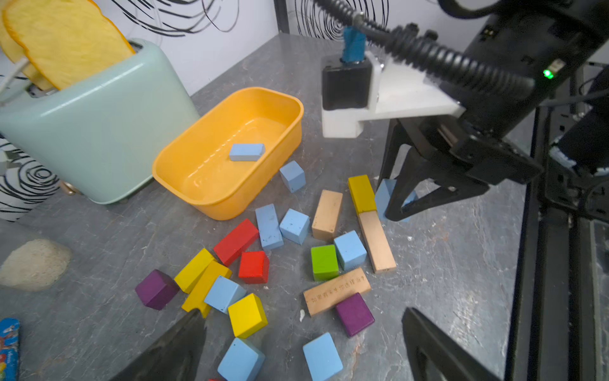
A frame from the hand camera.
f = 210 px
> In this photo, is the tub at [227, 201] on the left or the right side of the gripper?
left
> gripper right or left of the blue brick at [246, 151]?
right
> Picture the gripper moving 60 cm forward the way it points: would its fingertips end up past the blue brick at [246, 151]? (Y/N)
Y
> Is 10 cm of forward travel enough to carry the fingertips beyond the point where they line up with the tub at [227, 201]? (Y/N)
N
